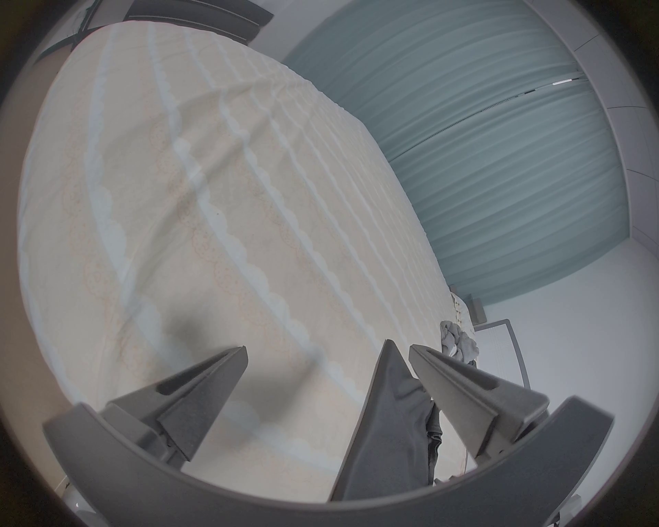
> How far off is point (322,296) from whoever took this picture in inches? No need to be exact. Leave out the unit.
7
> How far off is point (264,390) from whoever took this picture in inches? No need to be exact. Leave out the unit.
4
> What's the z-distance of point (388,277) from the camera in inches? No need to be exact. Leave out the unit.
13
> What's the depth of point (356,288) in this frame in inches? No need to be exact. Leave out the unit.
9
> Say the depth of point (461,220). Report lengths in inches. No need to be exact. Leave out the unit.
49
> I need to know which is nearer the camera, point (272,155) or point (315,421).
point (315,421)
